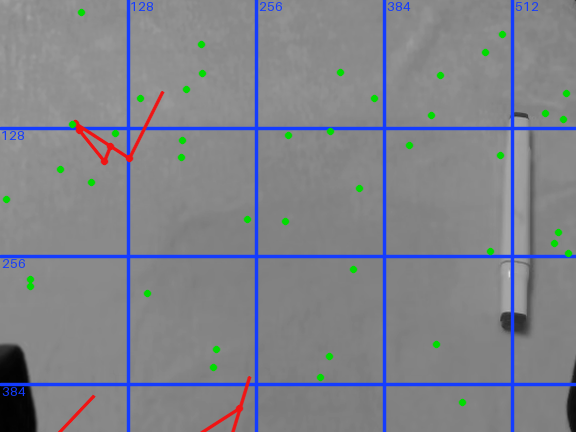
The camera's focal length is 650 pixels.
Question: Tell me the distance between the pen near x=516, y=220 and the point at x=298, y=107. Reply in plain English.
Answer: The distance from the pen near x=516, y=220 to the point at x=298, y=107 is 16.5 cm.

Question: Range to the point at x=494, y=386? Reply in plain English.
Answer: In this image, the depth of the point at x=494, y=386 is roughly 35.7 cm.

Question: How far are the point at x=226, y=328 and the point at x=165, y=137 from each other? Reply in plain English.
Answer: A string stretched from the point at x=226, y=328 to the point at x=165, y=137 would measure 14.9 cm.

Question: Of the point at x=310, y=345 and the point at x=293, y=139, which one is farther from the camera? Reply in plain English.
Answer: Between the point at x=293, y=139 and the point at x=310, y=345, the object deeper in the scene is the point at x=293, y=139.

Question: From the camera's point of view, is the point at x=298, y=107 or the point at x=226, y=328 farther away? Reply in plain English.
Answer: Of the point at x=226, y=328 and the point at x=298, y=107, the one with the larger depth is the point at x=298, y=107.

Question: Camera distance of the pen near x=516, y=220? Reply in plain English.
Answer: The estimated depth of the pen near x=516, y=220 from the camera is 40.3 cm.

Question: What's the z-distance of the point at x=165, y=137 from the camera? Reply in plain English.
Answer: Measured from the camera, the point at x=165, y=137 is 44.8 cm away.

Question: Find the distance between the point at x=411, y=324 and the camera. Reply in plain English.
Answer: In camera coordinates, the point at x=411, y=324 has a depth of 37.6 cm.

